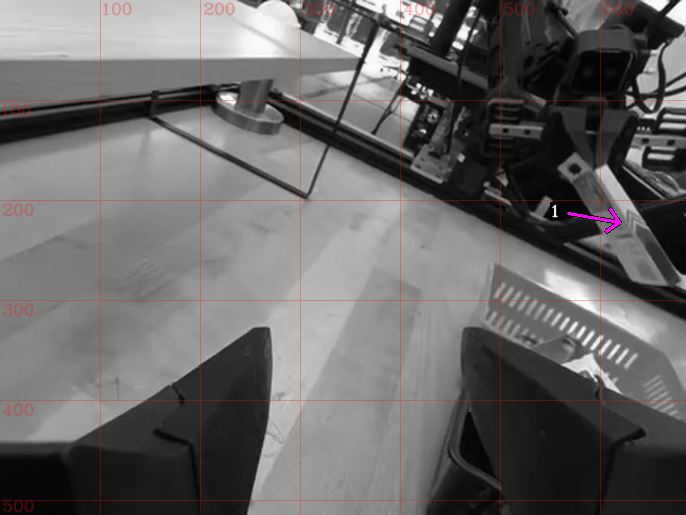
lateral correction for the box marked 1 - Right
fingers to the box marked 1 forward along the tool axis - 247 millimeters
